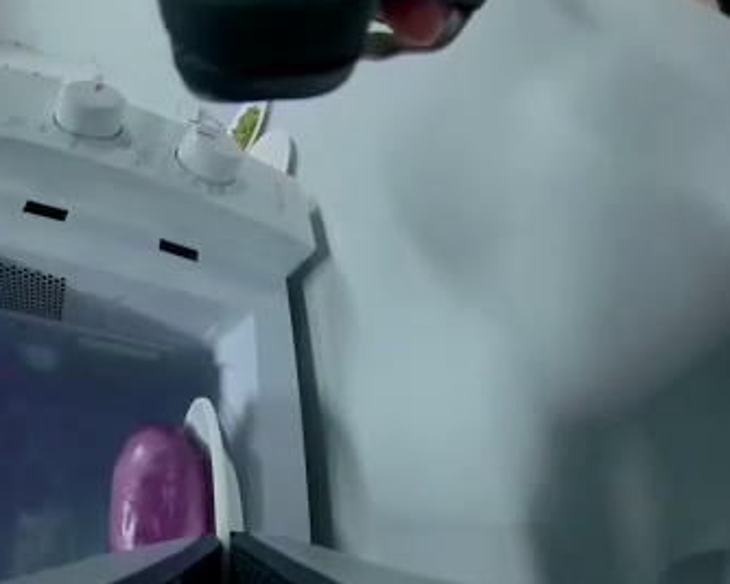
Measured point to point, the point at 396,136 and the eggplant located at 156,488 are 24.7 cm apart.
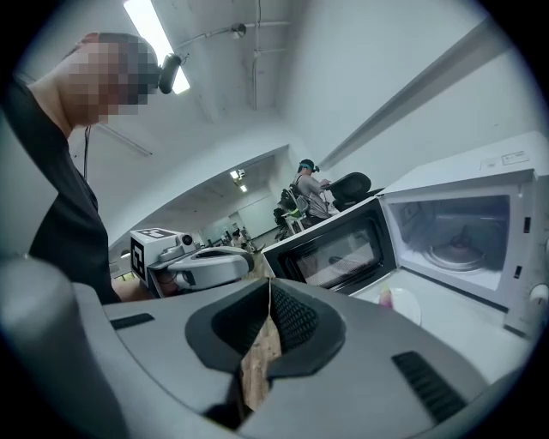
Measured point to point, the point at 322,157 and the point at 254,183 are 303.2 cm apart.
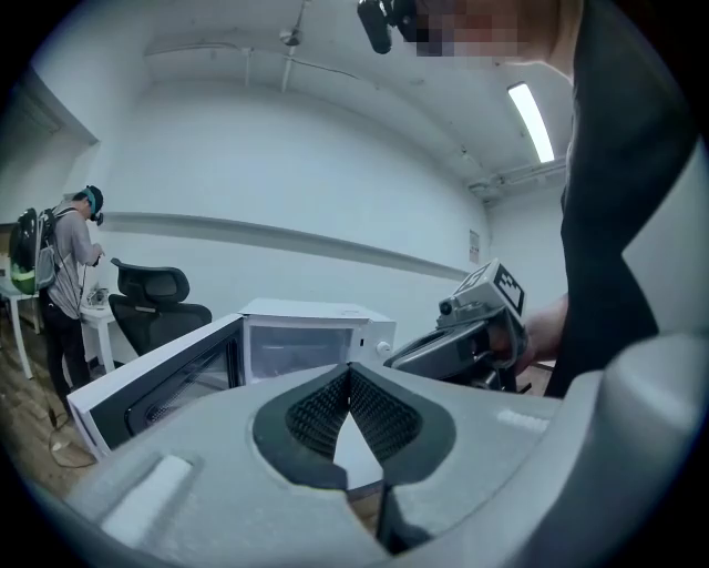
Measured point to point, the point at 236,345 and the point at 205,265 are 128.7 cm apart.
